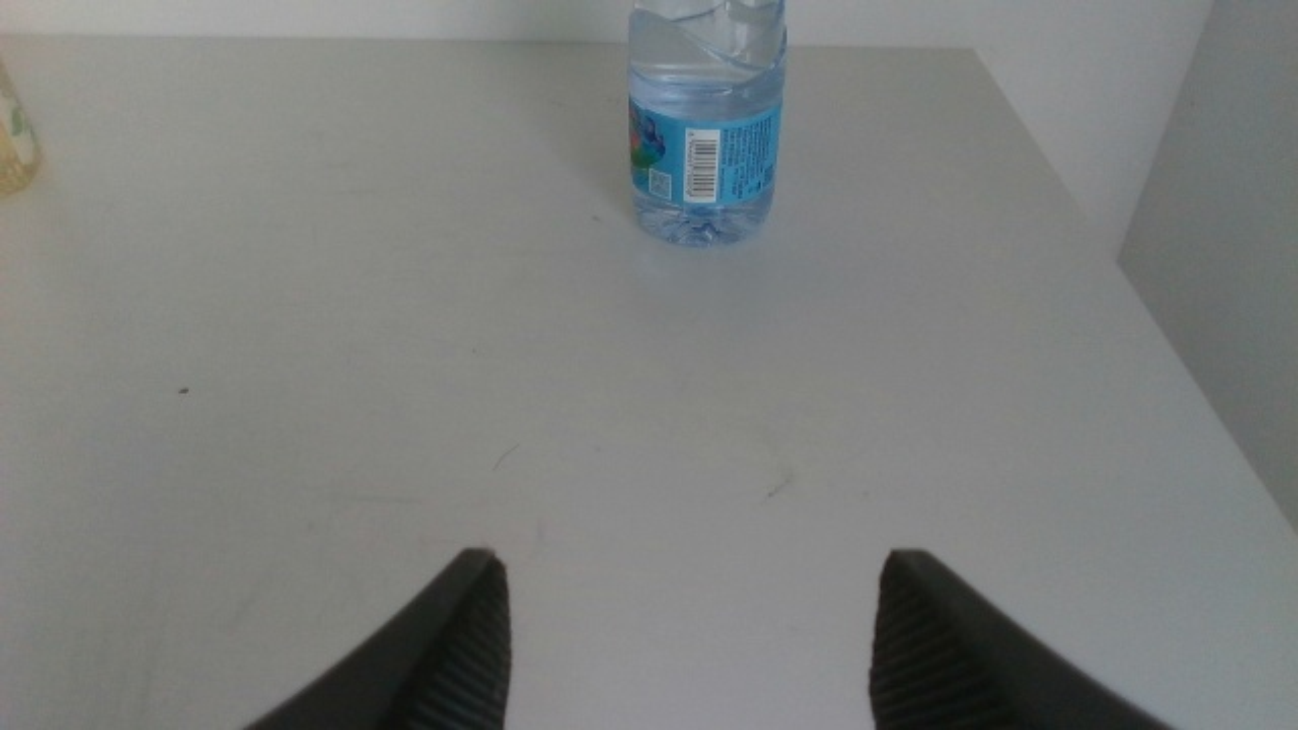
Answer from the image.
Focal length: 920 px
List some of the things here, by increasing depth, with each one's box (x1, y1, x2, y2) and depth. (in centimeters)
1. clear plastic water bottle: [629, 0, 787, 245], 36.4 cm
2. clear yellowish bottle: [0, 63, 41, 197], 44.3 cm

